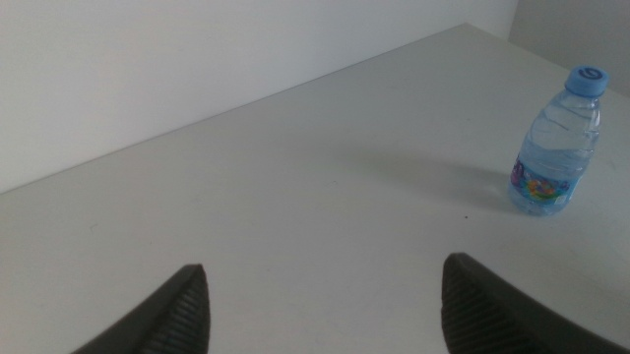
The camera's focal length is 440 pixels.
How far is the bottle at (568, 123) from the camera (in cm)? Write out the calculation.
Physical size: about 16.3 cm
Opposite edges: (525, 212), (597, 67)
Apparent size = sqrt((597 - 525)^2 + (212 - 67)^2) = 162 px
Distance = focal length * physical size / apparent size = 440 * 16.3 / 162 = 44.3 cm
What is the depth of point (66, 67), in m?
0.503
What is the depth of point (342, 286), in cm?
43.3
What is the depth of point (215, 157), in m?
0.582
